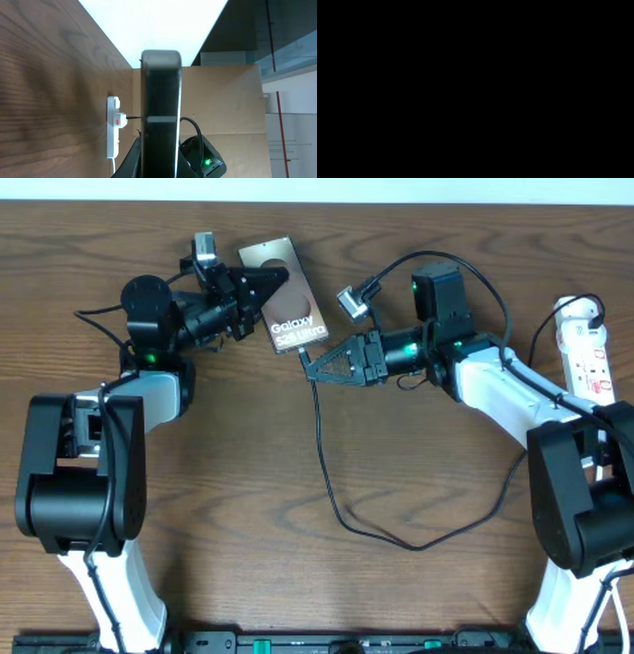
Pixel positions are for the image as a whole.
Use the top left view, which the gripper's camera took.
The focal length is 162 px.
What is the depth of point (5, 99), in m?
0.196
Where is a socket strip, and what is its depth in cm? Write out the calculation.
Position in the image: (114, 130)
Endpoints: (116, 96), (116, 155)
Span in pixels = 155 − 96 = 59 px
Actual span ≈ 20.3 cm
Depth = focal length × actual span / span in pixels = 162 × 20.3 / 59 = 55.7 cm
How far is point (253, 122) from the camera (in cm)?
92.0
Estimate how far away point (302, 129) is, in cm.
257.9
